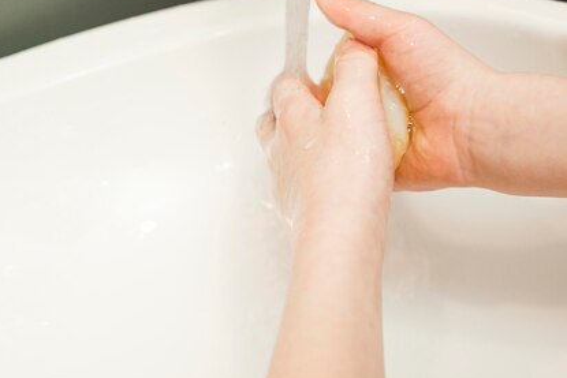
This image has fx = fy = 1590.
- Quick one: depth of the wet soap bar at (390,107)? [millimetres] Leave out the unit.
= 864
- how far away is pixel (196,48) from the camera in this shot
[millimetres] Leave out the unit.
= 928
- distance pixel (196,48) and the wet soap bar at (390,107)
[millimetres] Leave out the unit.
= 130
